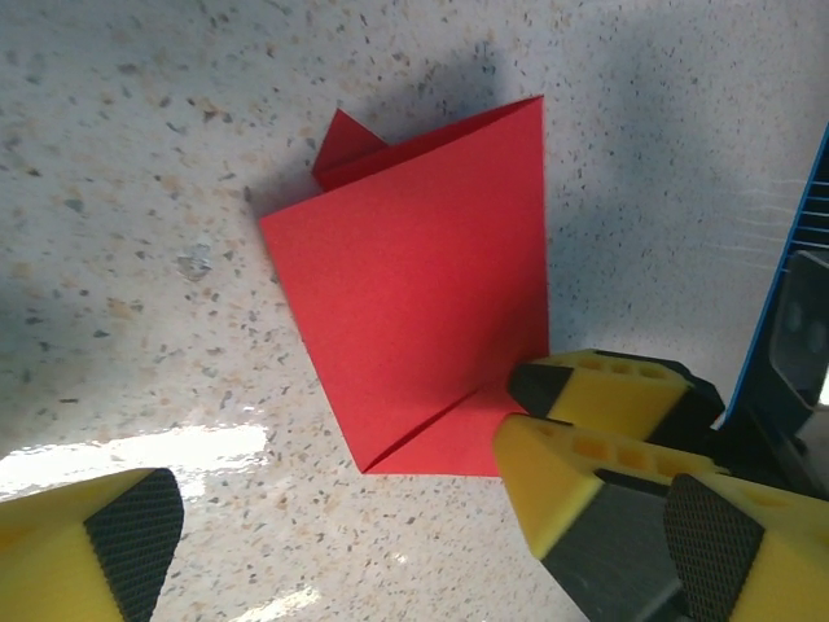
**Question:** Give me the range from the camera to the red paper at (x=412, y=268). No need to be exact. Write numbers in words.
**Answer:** Fifteen centimetres.

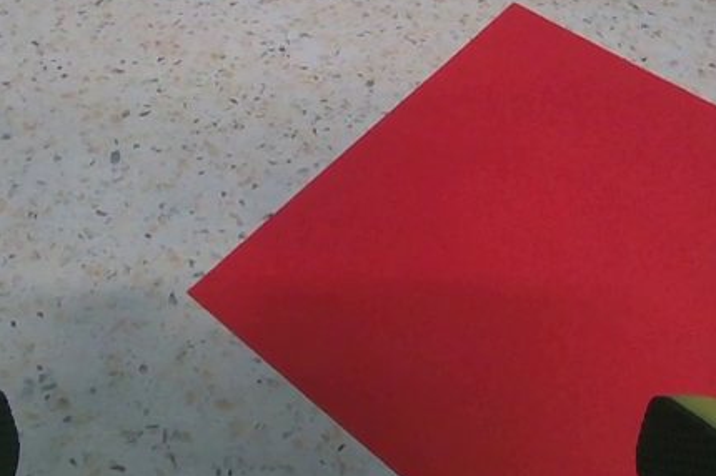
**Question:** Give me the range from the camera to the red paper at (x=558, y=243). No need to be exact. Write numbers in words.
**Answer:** Twenty centimetres.

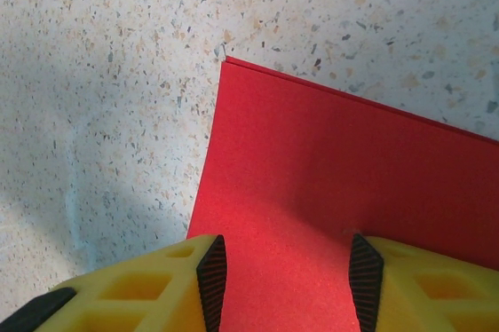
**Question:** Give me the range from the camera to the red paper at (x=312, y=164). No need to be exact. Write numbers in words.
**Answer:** Ten centimetres.

